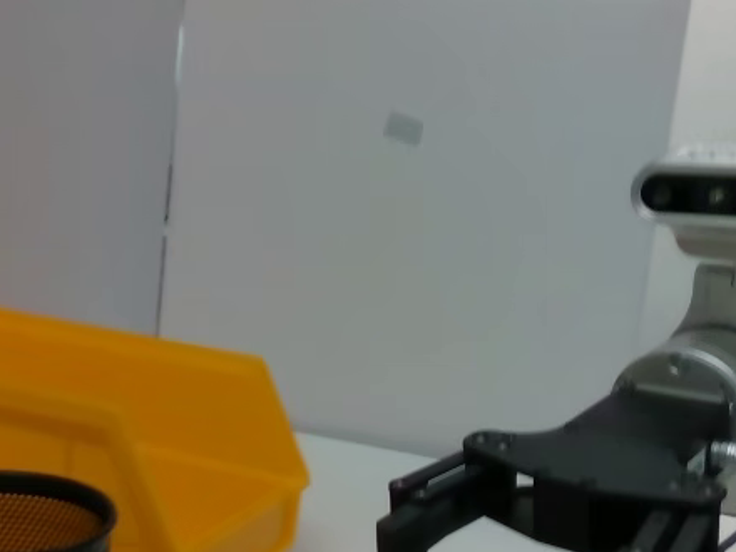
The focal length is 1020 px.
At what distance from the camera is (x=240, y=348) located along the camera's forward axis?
2.886ft

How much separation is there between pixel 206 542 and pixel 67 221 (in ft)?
1.20

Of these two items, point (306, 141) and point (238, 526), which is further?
point (306, 141)

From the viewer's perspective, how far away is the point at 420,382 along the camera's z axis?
84.7 cm

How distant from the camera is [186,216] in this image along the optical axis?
0.88 metres

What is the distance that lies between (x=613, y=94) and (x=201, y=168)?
0.34 metres

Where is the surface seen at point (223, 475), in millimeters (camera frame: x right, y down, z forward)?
(-78, 108, 544)

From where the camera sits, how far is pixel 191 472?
0.55 metres

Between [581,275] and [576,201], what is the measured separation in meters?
0.06

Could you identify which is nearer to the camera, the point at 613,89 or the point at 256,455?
the point at 256,455

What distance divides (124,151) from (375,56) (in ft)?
0.70

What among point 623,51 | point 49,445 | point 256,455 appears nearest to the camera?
point 49,445

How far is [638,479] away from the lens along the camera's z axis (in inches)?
13.01

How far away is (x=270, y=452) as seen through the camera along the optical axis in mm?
543

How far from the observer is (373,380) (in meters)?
0.86

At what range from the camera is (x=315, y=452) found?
0.81 meters

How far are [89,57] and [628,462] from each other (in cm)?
53.7

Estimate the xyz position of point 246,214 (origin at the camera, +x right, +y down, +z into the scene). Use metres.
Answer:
(-0.103, -0.052, 0.867)

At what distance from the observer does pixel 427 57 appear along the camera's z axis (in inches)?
32.41

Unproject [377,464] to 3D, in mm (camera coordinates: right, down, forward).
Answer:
(7, 149, 797)

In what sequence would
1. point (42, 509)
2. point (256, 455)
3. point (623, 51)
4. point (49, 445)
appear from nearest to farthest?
1. point (42, 509)
2. point (49, 445)
3. point (256, 455)
4. point (623, 51)

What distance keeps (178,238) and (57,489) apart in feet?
1.72

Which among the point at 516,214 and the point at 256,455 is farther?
the point at 516,214
